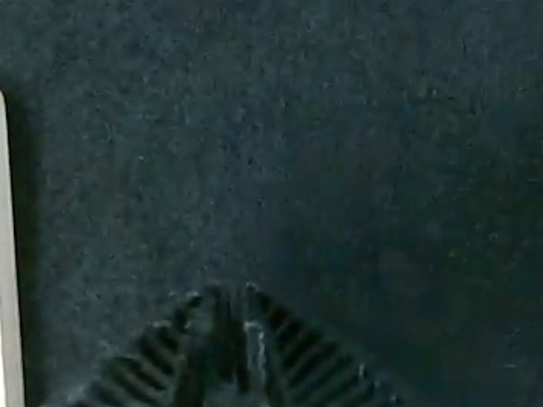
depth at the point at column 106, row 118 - 14.2 cm
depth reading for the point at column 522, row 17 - 13.9 cm
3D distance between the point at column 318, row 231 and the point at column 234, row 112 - 3.0 cm
